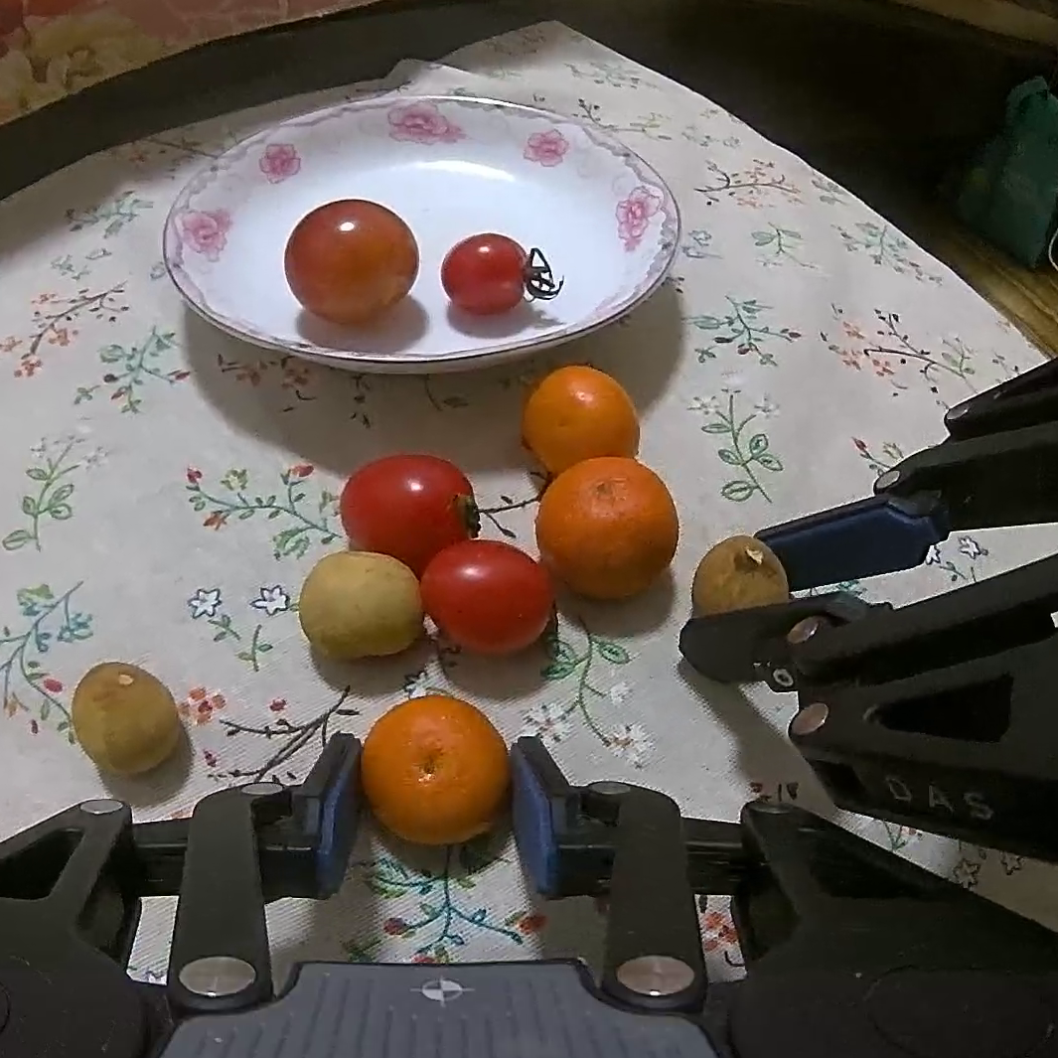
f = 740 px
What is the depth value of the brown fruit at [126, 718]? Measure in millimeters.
It's roughly 153 mm from the lens.
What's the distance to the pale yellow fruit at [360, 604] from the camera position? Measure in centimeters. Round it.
Depth: 17 cm.
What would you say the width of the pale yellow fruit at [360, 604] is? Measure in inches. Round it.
Approximately 1 in.
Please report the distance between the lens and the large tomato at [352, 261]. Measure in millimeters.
The camera is 208 mm from the large tomato at [352, 261].
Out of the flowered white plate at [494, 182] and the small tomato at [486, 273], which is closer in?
The small tomato, I think.
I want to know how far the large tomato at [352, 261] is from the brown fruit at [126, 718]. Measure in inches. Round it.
Around 6 in, point to point.
